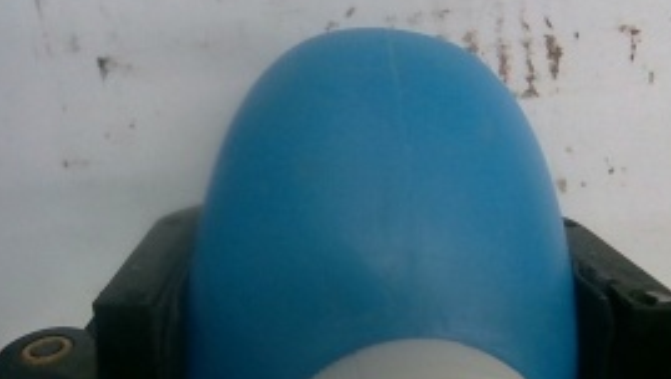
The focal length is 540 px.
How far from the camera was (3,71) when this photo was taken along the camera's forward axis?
8.04 inches

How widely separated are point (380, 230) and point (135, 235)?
6.78 inches

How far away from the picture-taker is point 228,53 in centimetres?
21.3

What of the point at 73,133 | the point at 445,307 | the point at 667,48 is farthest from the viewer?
the point at 667,48

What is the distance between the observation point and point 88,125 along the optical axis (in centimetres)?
21.2

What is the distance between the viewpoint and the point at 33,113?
208 millimetres

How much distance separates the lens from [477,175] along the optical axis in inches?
3.29

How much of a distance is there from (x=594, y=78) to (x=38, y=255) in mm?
244

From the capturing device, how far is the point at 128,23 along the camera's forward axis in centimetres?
20.7

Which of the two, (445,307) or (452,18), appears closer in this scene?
(445,307)

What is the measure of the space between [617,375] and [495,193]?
3.1 cm

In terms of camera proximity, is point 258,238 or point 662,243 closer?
point 258,238

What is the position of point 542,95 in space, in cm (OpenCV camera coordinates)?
(8.6, -3.9, 23.1)

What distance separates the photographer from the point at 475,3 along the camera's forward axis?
22.1 centimetres

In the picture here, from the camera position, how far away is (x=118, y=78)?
0.21 m

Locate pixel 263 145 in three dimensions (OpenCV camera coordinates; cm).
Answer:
(-1.1, -0.7, 8.4)

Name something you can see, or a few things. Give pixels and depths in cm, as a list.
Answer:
- blue bottle (380, 218): 7.6 cm

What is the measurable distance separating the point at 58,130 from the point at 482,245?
0.19 meters
